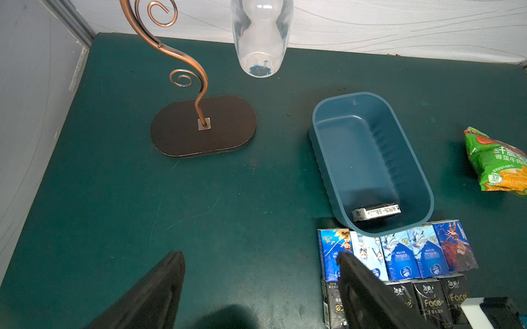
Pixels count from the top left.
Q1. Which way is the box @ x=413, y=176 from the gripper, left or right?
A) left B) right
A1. B) right

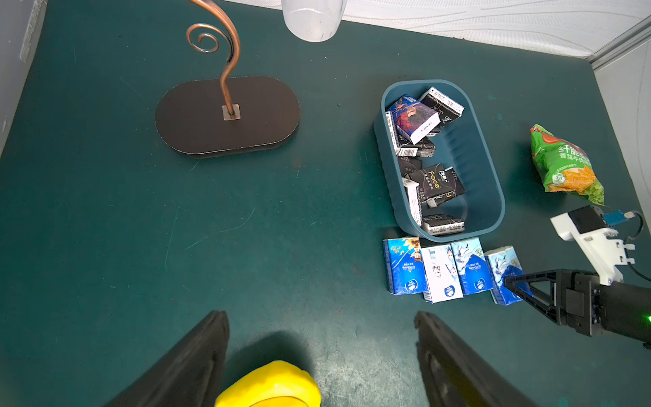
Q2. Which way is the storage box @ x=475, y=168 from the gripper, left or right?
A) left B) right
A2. B) right

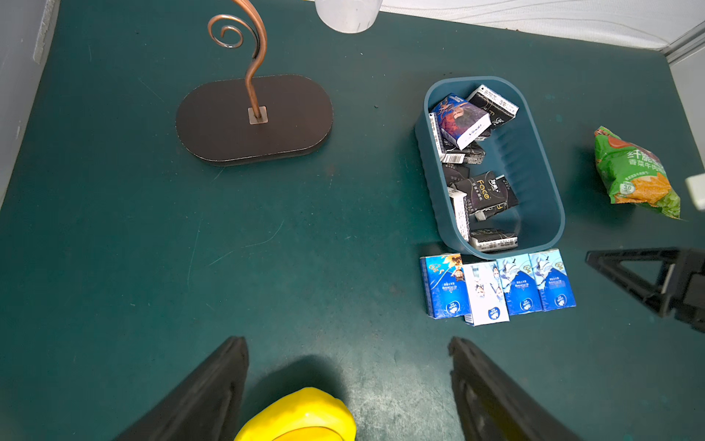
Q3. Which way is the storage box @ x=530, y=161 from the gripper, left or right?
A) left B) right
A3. B) right

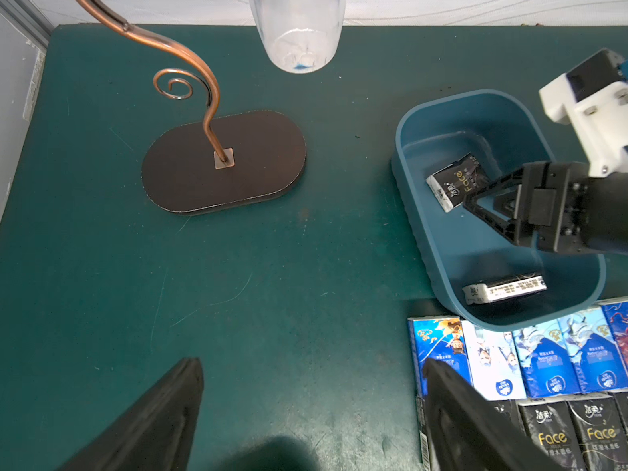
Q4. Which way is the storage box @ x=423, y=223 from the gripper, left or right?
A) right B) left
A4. A) right

